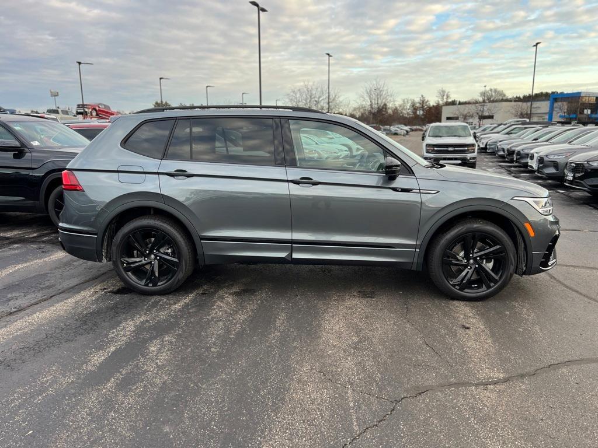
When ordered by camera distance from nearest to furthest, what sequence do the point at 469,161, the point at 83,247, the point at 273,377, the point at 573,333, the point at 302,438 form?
1. the point at 302,438
2. the point at 273,377
3. the point at 573,333
4. the point at 83,247
5. the point at 469,161

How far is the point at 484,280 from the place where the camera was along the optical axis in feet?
13.0

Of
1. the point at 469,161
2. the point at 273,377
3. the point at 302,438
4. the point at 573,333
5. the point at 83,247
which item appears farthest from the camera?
the point at 469,161

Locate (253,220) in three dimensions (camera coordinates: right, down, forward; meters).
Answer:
(-0.43, -0.04, 3.91)

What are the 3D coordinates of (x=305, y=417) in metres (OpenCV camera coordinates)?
(0.04, 1.15, 2.43)

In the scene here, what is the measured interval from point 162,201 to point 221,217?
0.60 meters

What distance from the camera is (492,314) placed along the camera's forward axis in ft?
12.3

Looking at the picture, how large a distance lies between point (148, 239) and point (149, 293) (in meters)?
0.56

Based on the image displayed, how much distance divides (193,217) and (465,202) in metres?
2.56

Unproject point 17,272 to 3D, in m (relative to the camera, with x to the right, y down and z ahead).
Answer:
(-3.41, 0.59, 4.95)

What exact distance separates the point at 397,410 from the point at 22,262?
202 inches

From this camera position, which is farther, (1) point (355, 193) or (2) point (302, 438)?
(1) point (355, 193)

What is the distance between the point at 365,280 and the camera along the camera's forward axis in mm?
4609

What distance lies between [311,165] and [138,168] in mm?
1693

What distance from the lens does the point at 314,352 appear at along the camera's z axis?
3.13 m

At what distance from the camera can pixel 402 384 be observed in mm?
2742

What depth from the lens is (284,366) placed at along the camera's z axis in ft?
9.66

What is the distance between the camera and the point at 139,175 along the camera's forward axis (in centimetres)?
398

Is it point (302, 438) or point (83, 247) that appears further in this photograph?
point (83, 247)

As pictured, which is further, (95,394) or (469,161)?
(469,161)

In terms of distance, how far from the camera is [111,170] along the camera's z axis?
13.2 ft

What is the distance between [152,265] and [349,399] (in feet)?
8.19

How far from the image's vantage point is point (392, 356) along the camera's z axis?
122 inches
